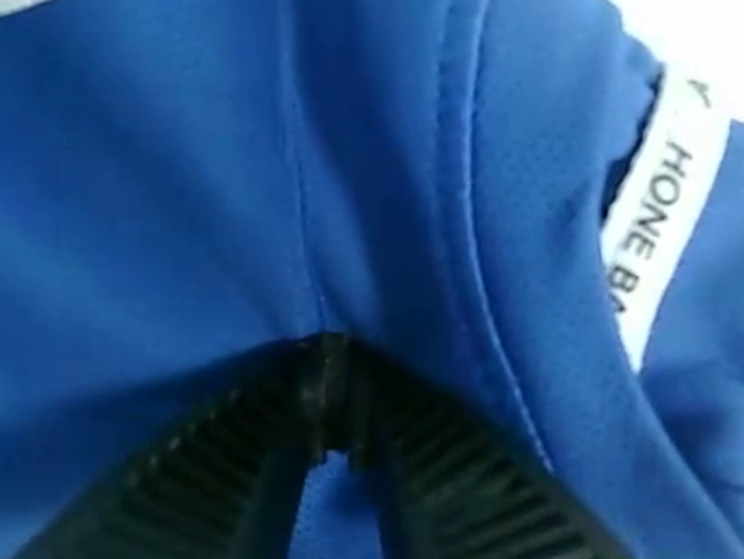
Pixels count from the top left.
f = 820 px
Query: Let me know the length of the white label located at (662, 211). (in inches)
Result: That's around 1.3 in.
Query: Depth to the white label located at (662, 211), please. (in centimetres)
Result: Approximately 11.4 cm.
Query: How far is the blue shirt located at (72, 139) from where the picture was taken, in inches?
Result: 4.5 in.
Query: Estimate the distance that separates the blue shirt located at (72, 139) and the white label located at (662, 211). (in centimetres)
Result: Best guess: 8.3 cm.
